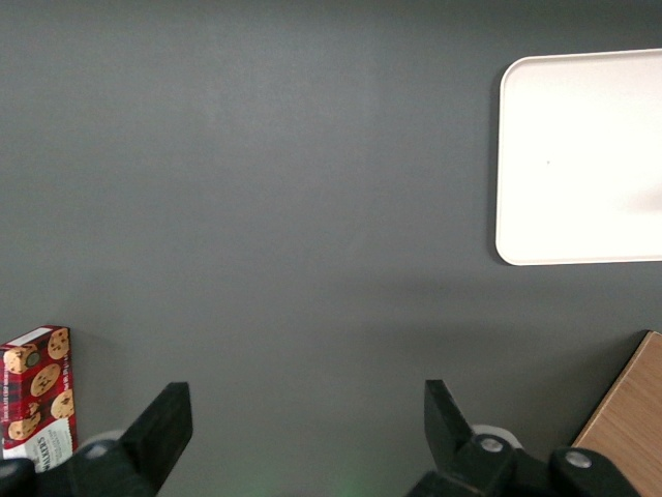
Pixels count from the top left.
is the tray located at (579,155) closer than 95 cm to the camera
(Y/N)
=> Y.
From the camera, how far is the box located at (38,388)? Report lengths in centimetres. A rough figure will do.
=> Roughly 57 cm.
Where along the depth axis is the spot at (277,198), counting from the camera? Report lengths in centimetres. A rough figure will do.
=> Roughly 55 cm.
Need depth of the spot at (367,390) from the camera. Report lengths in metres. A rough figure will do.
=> Roughly 0.61 m.
